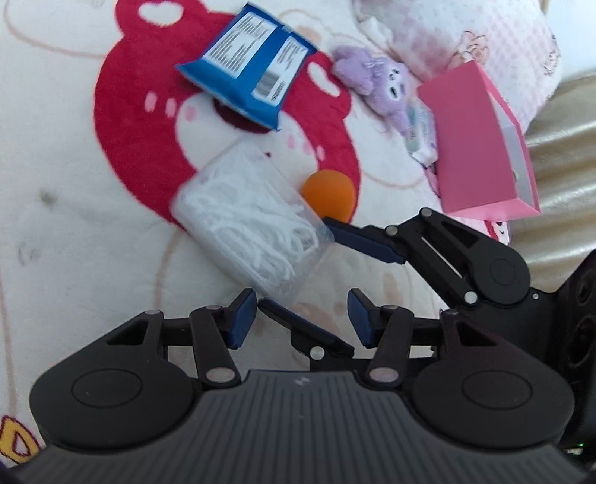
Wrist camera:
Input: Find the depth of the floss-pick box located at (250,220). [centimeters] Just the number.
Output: 14.6
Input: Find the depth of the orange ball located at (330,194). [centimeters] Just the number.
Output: 18.6
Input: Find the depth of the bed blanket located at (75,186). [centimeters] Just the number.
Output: 10.7
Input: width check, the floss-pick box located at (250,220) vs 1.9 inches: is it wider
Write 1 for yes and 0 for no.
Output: 1
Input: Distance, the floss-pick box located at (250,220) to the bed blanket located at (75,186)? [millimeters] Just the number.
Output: 99
